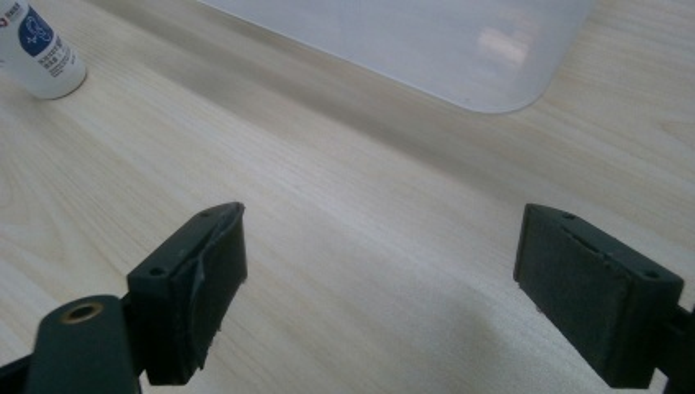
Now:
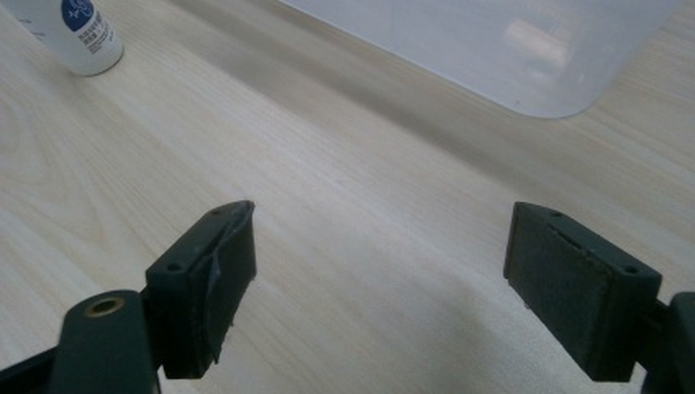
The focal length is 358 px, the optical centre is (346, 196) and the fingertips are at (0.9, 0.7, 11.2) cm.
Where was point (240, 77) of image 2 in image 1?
[201, 93]
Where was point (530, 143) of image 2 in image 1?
[481, 138]
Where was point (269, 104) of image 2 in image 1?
[229, 116]
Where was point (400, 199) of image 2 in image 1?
[356, 200]
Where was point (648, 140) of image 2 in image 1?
[591, 129]
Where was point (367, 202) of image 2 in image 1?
[324, 205]
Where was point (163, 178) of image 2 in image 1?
[124, 193]
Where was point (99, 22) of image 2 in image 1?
[60, 46]
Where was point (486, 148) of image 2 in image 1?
[438, 146]
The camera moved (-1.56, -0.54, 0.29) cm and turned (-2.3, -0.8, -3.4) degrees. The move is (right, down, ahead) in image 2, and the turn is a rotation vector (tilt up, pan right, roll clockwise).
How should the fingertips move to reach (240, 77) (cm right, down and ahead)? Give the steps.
Match in image 1: (201, 93)
Lens distortion: small
Without the rotation = (201, 93) rotated by (2.3, 0.8, 3.4) degrees = (212, 69)
Shift in x = 212 − 240 = -28 px
Pixels from centre = 212 − 346 = -134 px
Depth = (focal length × move right − pixels from centre × move ahead) / shift = (358 × (-1.56) − (-134) × 0.29) / (-28) = (-558.48 − (-38.86)) / (-28) = -519.62 / (-28) = 18.6 cm
Right of the camera = (x − centre x) × depth / focal length = (240 − 346) × 18.6 / 358 = -5.5 cm
Down from the camera = (y − centre y) × depth / focal length = (77 − 196) × 18.6 / 358 = -6.2 cm
From the fingertips = (right, down, depth) − fingertips = (-5.5, -6.2, 18.6) − (0.9, 0.7, 11.2) = (-6.4, -6.9, 7.4) cm
Between the fingers? no
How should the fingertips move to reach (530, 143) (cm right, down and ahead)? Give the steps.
Match in image 1: (481, 138)
Lens distortion: small
Without the rotation = (481, 138) rotated by (2.3, 0.8, 3.4) degrees = (491, 131)
Shift in x = 491 − 530 = -39 px
Pixels from centre = 491 − 346 = 145 px
Depth = (focal length × move right − pixels from centre × move ahead) / shift = (358 × (-1.56) − 145 × 0.29) / (-39) = (-558.48 − 42.05) / (-39) = -600.53 / (-39) = 15.4 cm
Right of the camera = (x − centre x) × depth / focal length = (530 − 346) × 15.4 / 358 = 7.9 cm
Down from the camera = (y − centre y) × depth / focal length = (143 − 196) × 15.4 / 358 = -2.3 cm
From the fingertips = (right, down, depth) − fingertips = (7.9, -2.3, 15.4) − (0.9, 0.7, 11.2) = (7.0, -3.0, 4.2) cm
Between the fingers? no
